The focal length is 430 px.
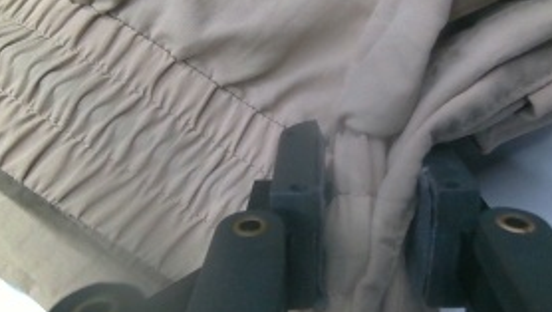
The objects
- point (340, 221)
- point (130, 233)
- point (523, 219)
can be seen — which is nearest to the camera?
point (523, 219)

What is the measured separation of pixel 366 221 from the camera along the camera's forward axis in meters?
0.087

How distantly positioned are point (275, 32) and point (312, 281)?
0.281ft

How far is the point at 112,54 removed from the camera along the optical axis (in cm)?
15.7

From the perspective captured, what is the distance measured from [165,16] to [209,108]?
1.44 inches

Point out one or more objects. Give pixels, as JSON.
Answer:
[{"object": "ribbed elastic band", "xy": [86, 140]}]

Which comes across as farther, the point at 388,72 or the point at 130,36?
the point at 130,36

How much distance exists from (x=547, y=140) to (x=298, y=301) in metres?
0.097

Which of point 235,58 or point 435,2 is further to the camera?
point 235,58

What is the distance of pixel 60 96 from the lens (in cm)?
15.0

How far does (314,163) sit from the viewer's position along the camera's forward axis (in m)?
0.087

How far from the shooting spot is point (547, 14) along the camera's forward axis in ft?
0.252

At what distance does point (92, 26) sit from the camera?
0.166m

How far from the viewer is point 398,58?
8.7 centimetres

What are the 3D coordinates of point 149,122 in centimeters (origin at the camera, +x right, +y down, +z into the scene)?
(-4.1, -1.1, 14.4)

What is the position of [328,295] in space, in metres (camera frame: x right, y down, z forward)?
(0.011, 0.028, 0.087)

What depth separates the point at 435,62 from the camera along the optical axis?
0.288 ft

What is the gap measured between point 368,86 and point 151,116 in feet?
0.267
